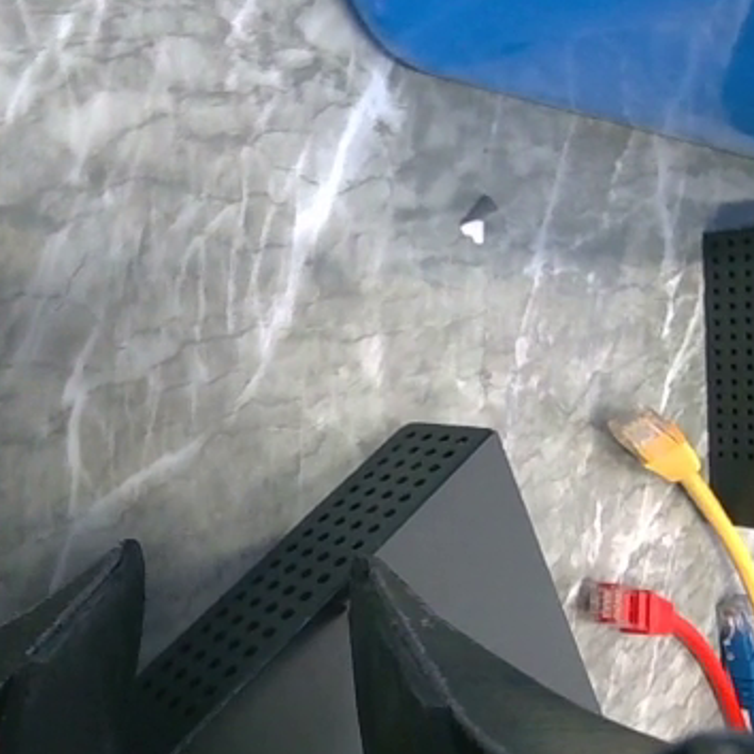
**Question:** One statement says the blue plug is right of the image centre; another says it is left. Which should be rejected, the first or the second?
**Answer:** the second

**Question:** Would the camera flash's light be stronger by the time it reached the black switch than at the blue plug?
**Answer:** yes

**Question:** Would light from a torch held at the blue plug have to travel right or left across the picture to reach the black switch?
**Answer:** left

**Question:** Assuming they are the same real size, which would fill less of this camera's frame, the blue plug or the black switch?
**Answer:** the blue plug

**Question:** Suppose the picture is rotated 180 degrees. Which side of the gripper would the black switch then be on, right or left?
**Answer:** left

